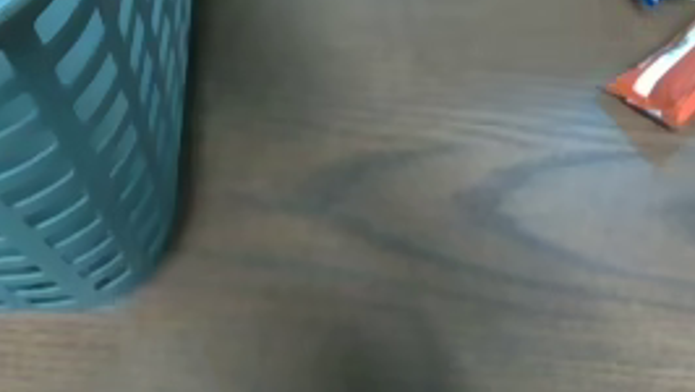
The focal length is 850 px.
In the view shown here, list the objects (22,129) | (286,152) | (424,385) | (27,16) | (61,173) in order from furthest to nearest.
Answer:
(286,152) → (424,385) → (61,173) → (22,129) → (27,16)

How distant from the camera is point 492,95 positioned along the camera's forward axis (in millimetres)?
480

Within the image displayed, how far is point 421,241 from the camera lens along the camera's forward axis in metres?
0.443

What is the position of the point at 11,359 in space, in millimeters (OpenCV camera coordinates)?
(-161, 77, 422)

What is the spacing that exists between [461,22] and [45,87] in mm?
311

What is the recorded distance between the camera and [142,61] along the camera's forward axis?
0.315m

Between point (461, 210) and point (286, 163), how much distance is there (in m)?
0.098

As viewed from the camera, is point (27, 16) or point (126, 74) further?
point (126, 74)

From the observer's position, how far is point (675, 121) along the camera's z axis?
17.77 inches

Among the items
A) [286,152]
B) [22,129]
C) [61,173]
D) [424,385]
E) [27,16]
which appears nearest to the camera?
[27,16]

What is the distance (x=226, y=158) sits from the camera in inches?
18.39

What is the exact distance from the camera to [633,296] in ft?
1.406

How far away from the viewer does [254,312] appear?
430mm

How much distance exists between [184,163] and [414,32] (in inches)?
6.10

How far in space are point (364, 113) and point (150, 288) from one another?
0.485ft

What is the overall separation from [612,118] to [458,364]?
165mm

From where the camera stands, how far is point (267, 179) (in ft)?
1.512

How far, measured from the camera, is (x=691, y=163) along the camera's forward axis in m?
0.459

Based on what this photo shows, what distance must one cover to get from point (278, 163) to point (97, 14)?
0.213m

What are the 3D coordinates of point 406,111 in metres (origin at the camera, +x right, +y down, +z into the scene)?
(0.033, -0.048, 0.477)

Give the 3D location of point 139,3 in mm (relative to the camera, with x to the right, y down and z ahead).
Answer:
(-77, -71, 311)

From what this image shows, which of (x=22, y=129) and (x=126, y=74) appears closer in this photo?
(x=22, y=129)

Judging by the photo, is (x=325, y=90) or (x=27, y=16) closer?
(x=27, y=16)
